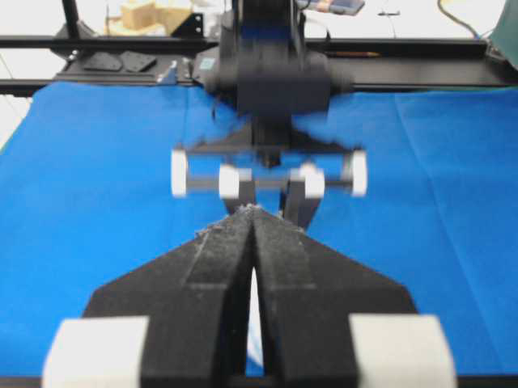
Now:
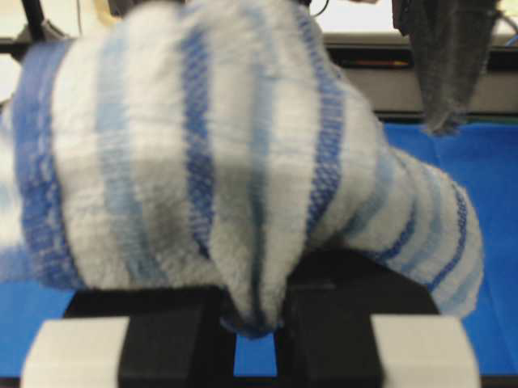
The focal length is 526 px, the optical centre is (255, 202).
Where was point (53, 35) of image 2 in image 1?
[87, 32]
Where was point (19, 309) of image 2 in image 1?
[74, 209]
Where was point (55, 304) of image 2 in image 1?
[102, 205]
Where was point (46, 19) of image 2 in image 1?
[80, 20]
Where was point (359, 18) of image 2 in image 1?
[342, 25]
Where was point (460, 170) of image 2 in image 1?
[417, 123]
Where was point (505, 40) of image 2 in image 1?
[465, 40]
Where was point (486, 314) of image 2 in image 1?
[430, 210]
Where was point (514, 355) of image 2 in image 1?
[450, 234]
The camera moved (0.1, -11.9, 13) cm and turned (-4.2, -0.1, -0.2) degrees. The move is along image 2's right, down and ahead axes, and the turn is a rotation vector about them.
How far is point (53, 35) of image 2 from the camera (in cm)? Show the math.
Match in image 1: (87, 32)
Lens distortion: small
With the camera's turn undone = (87, 32) rotated by (4.2, 0.1, 0.2) degrees = (84, -12)
Disparity in y = -12 − 35 = -47 px
Pixels from centre = -12 − 202 = -214 px
Depth = (focal length × move down − pixels from centre × move ahead) / disparity = (526 × (-11.9) − (-214) × 13) / (-47) = (-6259.4 − (-2782)) / (-47) = -3477.4 / (-47) = 74.0 cm
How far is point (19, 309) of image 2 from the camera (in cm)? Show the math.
Match in image 1: (74, 209)
Lens distortion: small
With the camera's turn undone = (74, 209) rotated by (4.2, 0.1, 0.2) degrees = (75, 170)
Disparity in y = 170 − 309 = -139 px
Pixels from centre = 170 − 202 = -32 px
Depth = (focal length × move down − pixels from centre × move ahead) / disparity = (526 × (-11.9) − (-32) × 13) / (-139) = (-6259.4 − (-416)) / (-139) = -5843.4 / (-139) = 42.0 cm
